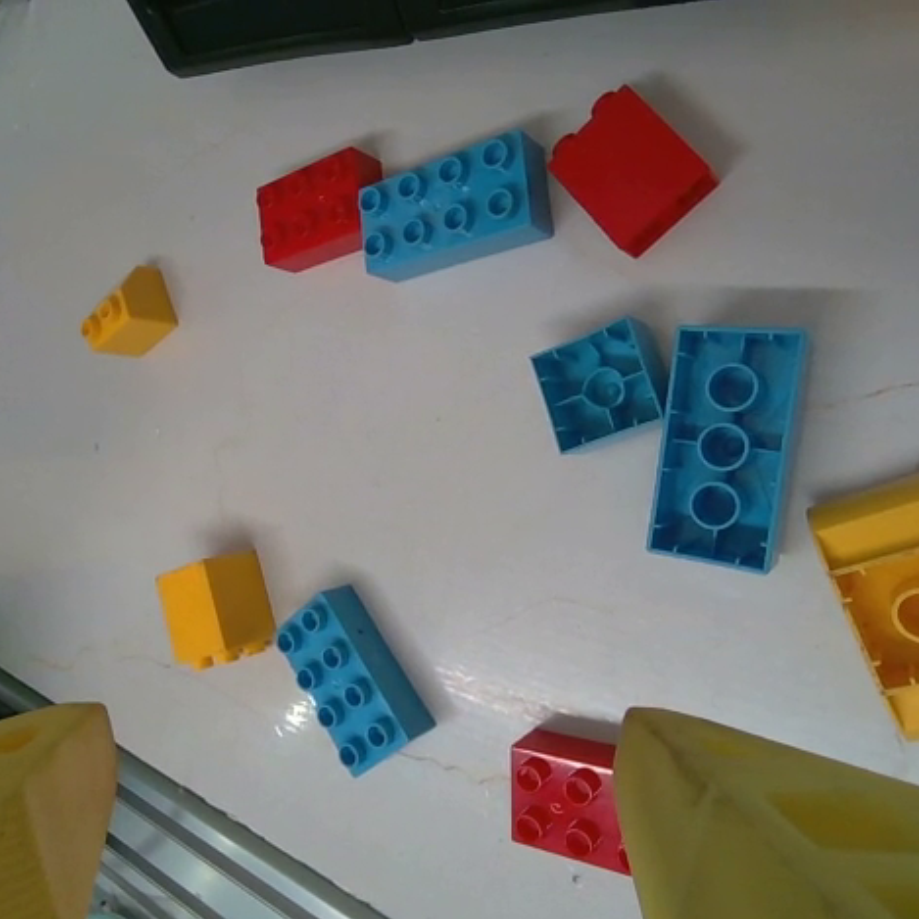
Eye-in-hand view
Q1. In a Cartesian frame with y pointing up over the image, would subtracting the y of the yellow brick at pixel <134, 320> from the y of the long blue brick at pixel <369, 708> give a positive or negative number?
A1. negative

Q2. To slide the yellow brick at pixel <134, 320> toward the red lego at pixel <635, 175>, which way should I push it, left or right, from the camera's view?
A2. right

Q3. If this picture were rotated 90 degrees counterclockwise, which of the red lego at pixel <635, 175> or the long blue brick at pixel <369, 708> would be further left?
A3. the red lego

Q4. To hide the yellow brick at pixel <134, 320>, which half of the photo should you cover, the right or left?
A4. left

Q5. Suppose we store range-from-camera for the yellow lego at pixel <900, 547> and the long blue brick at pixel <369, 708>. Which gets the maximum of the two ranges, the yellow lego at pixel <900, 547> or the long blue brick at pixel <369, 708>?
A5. the long blue brick

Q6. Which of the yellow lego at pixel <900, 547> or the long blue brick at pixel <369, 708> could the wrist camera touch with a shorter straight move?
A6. the yellow lego

